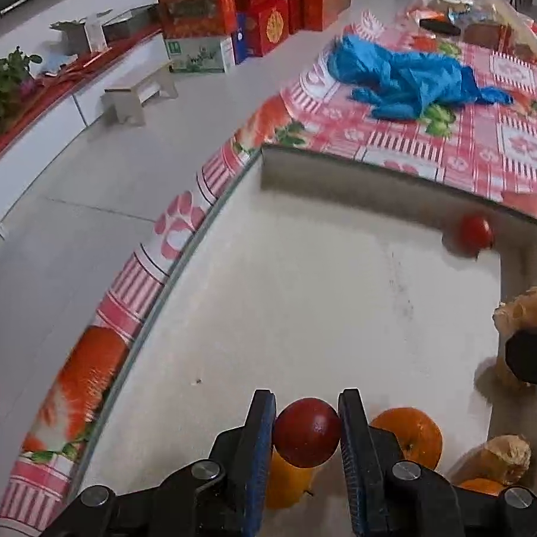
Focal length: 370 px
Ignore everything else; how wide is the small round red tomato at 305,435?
~0.022 m
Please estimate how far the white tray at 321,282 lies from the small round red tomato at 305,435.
~0.126 m
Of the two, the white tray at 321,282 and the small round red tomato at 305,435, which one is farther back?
the white tray
